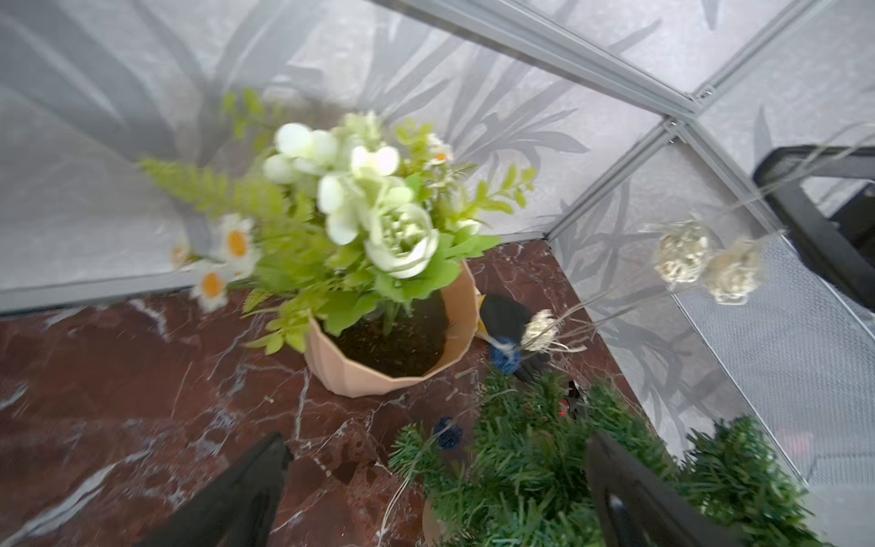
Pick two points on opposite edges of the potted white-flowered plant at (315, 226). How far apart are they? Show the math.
Physical size ≈ 17.6 cm
Edges: (265, 352), (361, 114)
Apparent size = √((361 − 265)² + (352 − 114)²) = 257 px
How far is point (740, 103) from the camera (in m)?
0.566
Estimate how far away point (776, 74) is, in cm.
52.6
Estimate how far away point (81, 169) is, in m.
0.271
